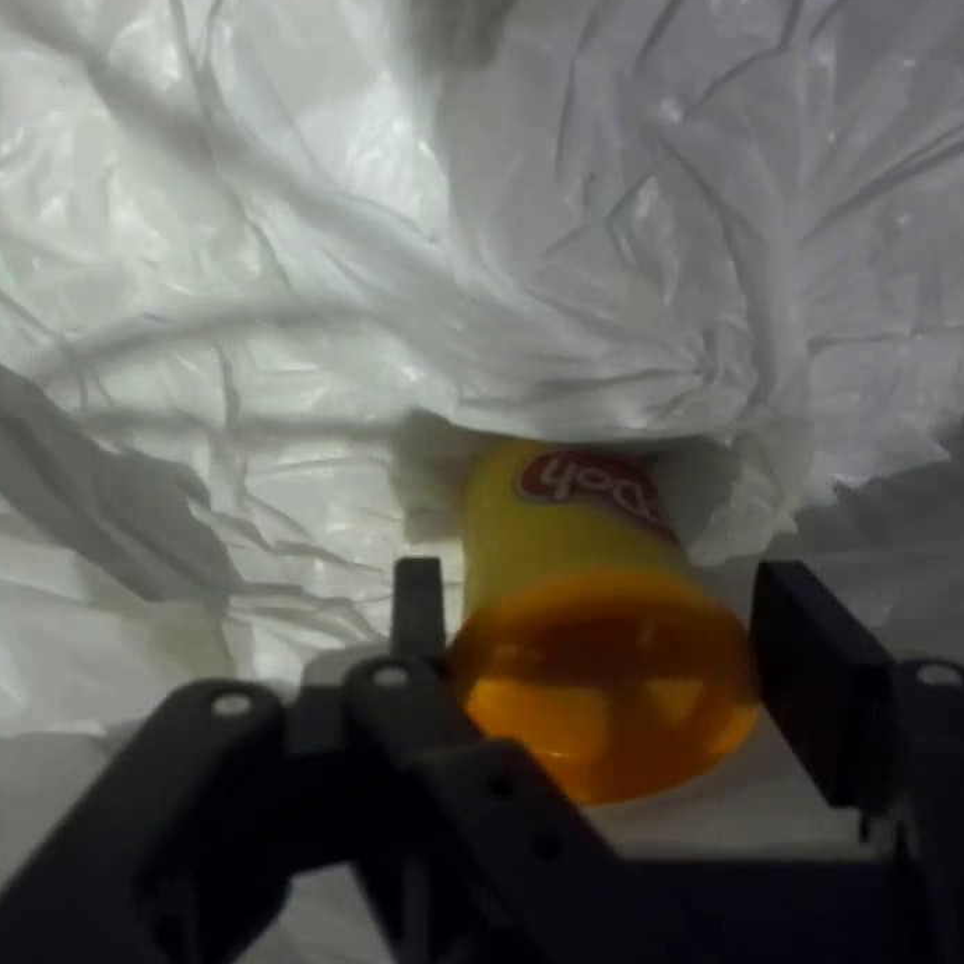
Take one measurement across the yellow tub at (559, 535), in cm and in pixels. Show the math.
Real size ≈ 6.9 cm
Edge pixels: (475, 461), (677, 785)
Apparent size = √((677 - 475)² + (785 - 461)²) = 382 px
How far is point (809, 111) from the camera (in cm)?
15.8
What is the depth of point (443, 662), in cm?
13.1
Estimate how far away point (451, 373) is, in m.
0.182
